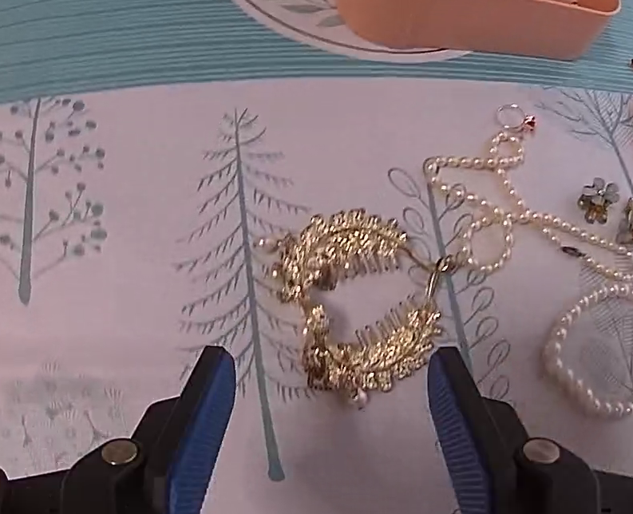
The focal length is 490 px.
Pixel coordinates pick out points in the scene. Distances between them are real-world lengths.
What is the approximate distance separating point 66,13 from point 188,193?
0.155 meters

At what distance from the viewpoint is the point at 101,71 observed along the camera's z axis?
23.3 cm

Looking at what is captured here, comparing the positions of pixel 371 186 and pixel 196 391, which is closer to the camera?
pixel 196 391

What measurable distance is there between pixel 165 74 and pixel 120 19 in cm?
5.7

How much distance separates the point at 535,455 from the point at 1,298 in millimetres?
210

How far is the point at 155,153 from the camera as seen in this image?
220mm

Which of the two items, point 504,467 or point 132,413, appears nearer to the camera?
point 504,467

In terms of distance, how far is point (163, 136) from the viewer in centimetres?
22.3

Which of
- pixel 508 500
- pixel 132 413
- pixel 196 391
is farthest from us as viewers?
pixel 132 413

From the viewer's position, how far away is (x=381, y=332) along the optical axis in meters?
0.203

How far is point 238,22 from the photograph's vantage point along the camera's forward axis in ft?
0.839

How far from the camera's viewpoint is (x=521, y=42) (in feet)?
0.854

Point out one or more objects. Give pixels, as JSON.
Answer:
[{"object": "gold bracelet", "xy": [358, 310]}, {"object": "pearl necklace", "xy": [514, 210]}]

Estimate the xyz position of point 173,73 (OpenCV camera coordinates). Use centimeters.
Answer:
(-7.5, -9.5, 23.7)

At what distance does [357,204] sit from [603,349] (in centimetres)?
14.4

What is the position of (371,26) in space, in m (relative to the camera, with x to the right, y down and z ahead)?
(0.030, -0.127, 0.251)

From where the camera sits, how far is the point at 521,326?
212mm

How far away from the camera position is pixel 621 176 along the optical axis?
253mm
